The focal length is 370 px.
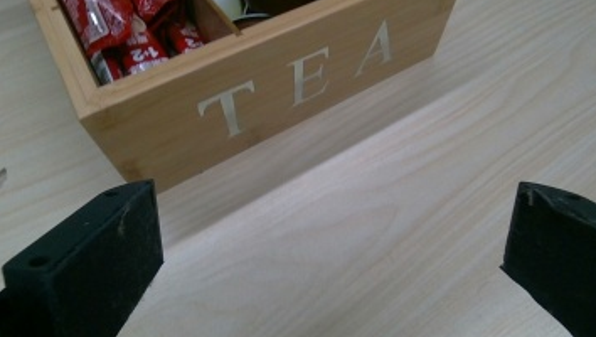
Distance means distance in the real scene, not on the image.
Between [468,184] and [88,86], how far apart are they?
8.12 inches

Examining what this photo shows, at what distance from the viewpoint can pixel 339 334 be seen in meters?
0.173

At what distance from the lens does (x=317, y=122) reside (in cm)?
24.2

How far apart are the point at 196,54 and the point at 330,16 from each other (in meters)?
0.070

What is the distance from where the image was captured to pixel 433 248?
19.6 centimetres

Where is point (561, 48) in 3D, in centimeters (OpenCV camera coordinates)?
(20.5, -9.3, 28.2)

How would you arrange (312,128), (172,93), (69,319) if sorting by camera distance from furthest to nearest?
1. (312,128)
2. (172,93)
3. (69,319)

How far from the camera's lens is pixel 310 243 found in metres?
0.198

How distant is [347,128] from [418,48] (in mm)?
80

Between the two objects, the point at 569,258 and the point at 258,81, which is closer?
the point at 569,258

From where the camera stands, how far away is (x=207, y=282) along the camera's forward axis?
186 millimetres

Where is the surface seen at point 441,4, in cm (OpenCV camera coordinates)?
(9.2, -10.4, 23.3)

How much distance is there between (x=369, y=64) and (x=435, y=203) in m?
0.097

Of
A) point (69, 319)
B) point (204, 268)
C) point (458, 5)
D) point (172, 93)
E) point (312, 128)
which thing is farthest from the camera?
point (458, 5)

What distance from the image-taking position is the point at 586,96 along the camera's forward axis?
25.5 cm

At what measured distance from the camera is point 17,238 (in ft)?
0.652

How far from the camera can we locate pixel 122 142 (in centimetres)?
17.0

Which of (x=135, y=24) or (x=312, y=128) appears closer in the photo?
(x=135, y=24)

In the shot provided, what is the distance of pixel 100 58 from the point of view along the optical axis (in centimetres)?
18.6

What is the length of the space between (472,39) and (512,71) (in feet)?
0.135

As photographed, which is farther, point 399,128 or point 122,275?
point 399,128

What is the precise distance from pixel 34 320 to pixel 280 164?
0.565ft

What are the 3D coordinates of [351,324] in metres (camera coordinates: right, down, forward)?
(0.026, 0.076, 0.176)
